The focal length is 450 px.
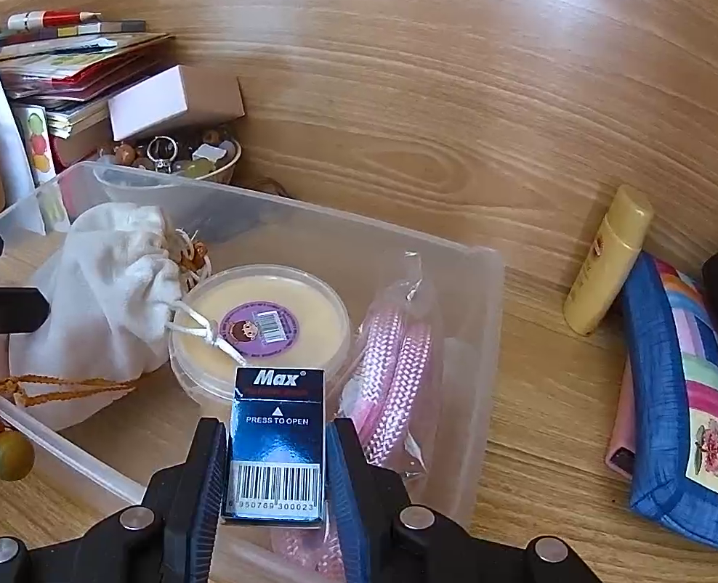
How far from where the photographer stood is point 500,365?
262mm

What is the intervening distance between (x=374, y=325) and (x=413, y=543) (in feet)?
0.304

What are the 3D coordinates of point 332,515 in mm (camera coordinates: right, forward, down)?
(-5, 107, 58)

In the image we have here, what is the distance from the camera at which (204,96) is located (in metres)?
0.274

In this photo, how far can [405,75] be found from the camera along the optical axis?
0.281 meters

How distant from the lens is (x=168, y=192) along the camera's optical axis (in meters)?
0.236

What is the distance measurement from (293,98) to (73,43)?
17.4 cm

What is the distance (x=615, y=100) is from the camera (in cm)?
24.3

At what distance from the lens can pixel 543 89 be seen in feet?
0.844

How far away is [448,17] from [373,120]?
9.4cm

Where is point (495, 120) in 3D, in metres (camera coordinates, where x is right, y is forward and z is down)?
(0.096, 0.281, -0.115)

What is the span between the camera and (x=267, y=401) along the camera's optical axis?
0.409 ft

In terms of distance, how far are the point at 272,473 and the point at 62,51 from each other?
33.0 centimetres

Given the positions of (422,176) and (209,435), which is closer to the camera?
(209,435)

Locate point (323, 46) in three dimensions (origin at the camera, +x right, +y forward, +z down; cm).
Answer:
(-1.8, 28.3, -17.3)

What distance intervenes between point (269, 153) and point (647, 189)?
28.9cm

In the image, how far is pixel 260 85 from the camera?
1.022ft

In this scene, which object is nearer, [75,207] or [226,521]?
[226,521]

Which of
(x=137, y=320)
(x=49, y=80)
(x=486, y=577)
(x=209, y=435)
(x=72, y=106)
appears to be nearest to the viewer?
(x=486, y=577)

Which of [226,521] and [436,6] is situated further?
[436,6]

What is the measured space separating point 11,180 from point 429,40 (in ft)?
1.068

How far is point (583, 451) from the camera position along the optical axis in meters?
0.220

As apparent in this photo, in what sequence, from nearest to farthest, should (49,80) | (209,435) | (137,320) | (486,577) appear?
(486,577) → (209,435) → (137,320) → (49,80)
